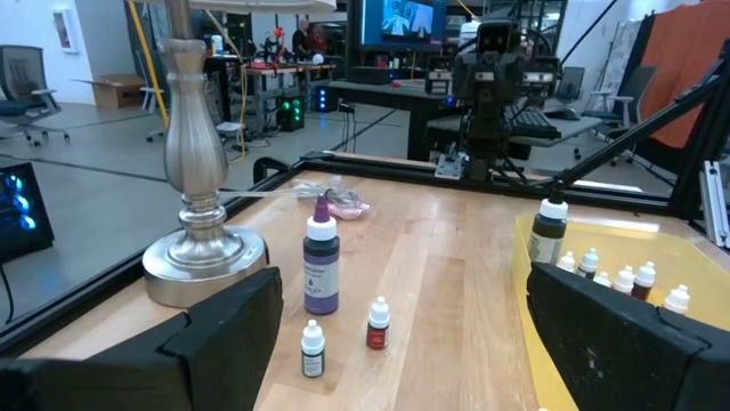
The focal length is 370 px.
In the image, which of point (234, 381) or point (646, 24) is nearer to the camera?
point (234, 381)

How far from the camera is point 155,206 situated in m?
2.460

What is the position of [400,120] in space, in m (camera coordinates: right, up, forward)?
(0.394, 1.069, 4.453)

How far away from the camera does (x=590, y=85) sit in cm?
398.8

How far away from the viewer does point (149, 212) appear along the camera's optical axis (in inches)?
93.03

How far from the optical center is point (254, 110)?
13.479 ft

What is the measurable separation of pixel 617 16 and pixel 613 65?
19.05 inches

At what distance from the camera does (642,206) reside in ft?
2.146

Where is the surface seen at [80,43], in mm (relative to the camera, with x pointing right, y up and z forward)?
(-3432, 1970, 4355)

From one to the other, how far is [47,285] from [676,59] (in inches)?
177.39

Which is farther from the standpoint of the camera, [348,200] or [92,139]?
[92,139]

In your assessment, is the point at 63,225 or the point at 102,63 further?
the point at 102,63

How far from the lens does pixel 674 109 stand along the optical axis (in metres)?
0.590

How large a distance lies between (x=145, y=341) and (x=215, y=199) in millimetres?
334

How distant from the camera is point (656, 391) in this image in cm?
6.4

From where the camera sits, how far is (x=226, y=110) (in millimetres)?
4353

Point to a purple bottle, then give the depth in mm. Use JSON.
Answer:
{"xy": [321, 268], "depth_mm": 339}

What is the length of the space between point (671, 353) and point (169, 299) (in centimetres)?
38.6
